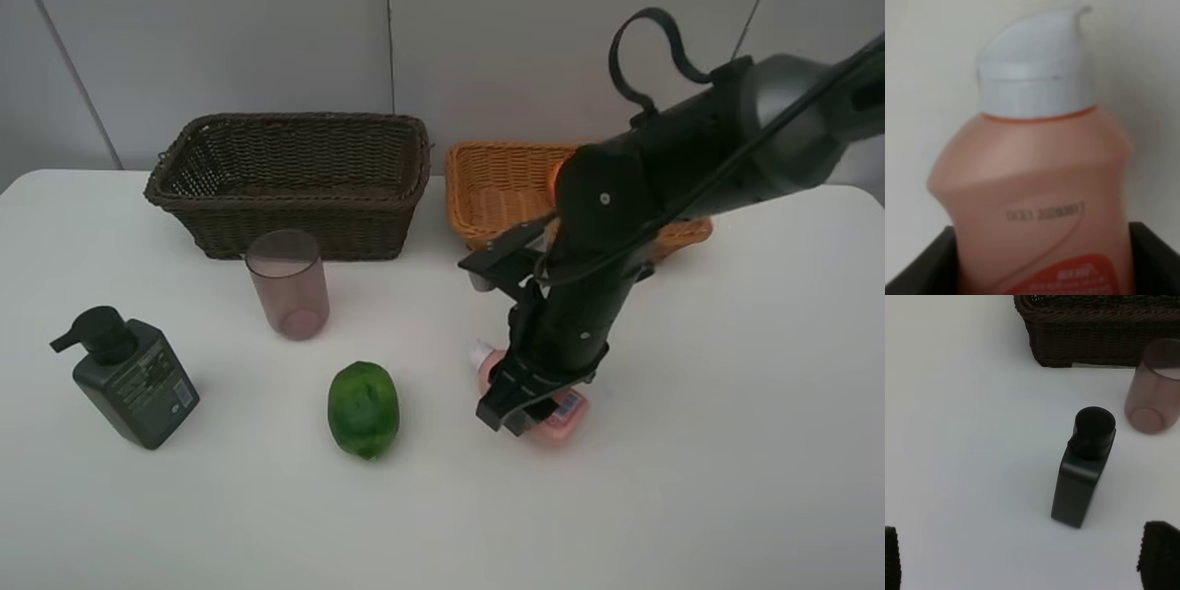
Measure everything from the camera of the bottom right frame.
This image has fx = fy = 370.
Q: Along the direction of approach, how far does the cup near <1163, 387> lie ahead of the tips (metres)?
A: 0.268 m.
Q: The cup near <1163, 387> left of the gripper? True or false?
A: False.
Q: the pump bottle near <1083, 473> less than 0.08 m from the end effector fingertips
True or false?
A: False.
